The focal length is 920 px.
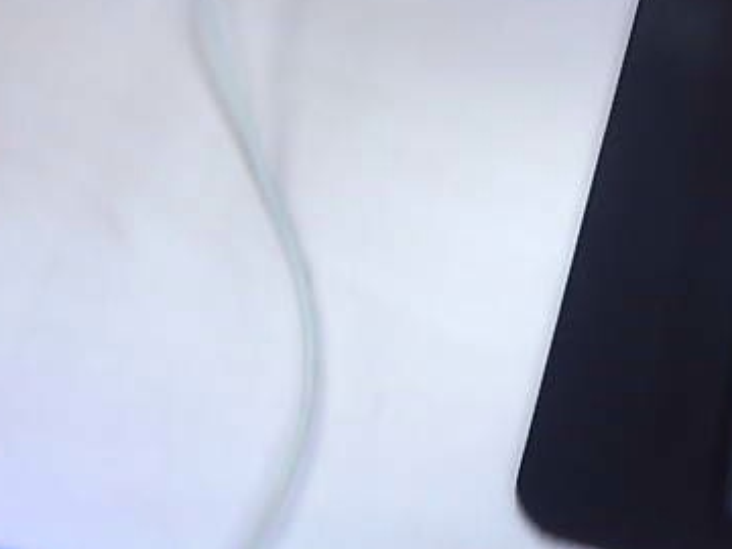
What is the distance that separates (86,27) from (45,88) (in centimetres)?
2.6

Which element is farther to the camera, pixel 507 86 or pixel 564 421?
pixel 507 86

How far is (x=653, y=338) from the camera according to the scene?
0.286 meters

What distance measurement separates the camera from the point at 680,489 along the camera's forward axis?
0.896 feet

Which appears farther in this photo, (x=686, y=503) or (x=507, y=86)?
(x=507, y=86)

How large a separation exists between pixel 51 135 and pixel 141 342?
0.252ft

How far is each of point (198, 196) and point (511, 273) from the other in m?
0.104

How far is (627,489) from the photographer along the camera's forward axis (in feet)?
0.899

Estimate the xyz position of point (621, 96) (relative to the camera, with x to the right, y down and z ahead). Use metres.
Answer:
(0.087, -0.061, 0.309)

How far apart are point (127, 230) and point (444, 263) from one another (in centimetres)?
10.2

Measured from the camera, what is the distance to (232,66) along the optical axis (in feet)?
1.039

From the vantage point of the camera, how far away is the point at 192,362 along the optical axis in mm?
290

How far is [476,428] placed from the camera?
0.928ft

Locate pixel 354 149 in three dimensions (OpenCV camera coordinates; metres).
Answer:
(-0.004, -0.042, 0.308)

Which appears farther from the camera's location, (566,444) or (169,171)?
(169,171)

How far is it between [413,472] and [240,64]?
14.8 cm

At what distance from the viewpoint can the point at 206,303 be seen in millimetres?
295

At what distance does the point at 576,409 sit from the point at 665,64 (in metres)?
0.124

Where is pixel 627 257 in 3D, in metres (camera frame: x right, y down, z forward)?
(0.084, -0.006, 0.293)

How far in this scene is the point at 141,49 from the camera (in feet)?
1.045

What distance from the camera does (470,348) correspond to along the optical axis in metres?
0.289
